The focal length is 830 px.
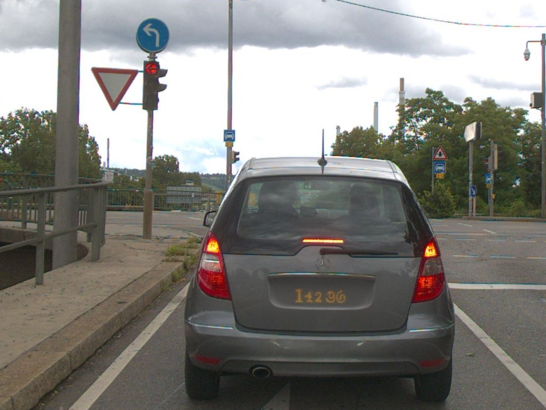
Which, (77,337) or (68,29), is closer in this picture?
(77,337)

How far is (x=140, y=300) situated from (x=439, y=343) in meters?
4.10

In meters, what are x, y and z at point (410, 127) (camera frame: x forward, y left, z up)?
(74.45, -12.45, 6.64)

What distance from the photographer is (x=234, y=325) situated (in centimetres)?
506

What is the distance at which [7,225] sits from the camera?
17020 millimetres

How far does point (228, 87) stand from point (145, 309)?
38.3 meters

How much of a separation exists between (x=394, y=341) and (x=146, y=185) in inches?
1362

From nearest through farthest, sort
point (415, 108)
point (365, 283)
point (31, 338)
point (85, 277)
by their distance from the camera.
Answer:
point (365, 283) → point (31, 338) → point (85, 277) → point (415, 108)

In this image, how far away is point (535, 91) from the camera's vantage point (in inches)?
1130

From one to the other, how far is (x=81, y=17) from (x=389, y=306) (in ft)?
26.6

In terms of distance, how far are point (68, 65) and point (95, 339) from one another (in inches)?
233

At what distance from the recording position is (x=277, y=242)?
5119 mm

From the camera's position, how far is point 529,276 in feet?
39.9

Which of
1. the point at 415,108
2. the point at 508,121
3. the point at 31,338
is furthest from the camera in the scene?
the point at 415,108

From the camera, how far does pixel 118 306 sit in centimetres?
812

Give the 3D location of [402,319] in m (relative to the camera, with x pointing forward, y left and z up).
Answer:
(5.14, -0.80, -0.68)

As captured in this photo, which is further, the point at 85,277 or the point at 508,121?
the point at 508,121

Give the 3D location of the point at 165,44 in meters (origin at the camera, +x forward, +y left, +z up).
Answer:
(15.34, 1.97, 2.81)

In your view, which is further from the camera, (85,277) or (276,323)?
(85,277)

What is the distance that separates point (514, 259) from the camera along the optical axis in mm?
14649

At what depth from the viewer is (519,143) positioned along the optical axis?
53926 millimetres

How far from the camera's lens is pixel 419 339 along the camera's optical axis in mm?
4992

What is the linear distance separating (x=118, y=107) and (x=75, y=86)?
352 cm
